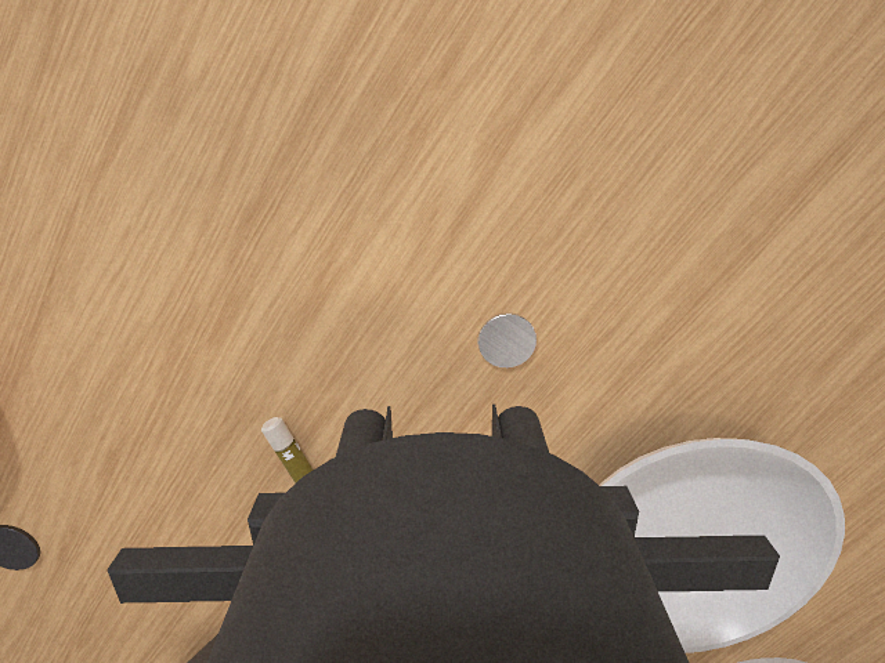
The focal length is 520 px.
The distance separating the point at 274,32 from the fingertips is 121 millimeters.
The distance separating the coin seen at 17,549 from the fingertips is 204 millimeters.
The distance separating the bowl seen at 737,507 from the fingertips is 143 millimeters.
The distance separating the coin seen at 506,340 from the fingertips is 51 millimeters.
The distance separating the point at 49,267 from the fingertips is 143 millimeters.
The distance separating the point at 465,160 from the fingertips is 81 millimeters.
